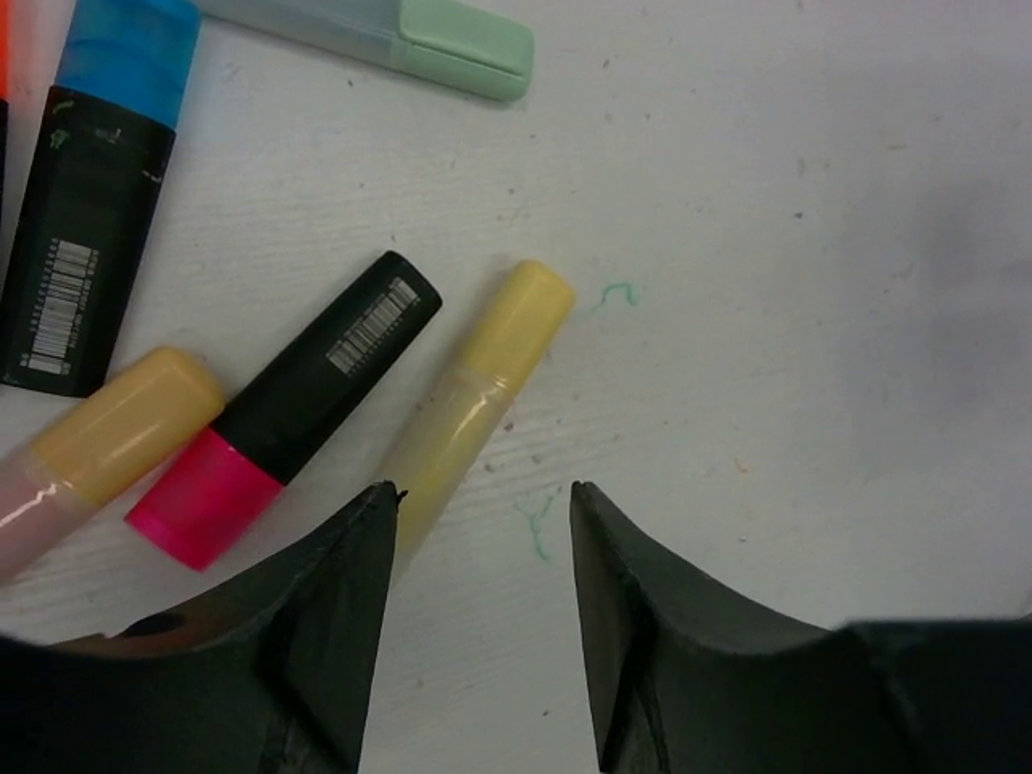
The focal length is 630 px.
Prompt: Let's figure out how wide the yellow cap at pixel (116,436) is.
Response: 23 mm.

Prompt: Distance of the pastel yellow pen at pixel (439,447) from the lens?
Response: 194 mm.

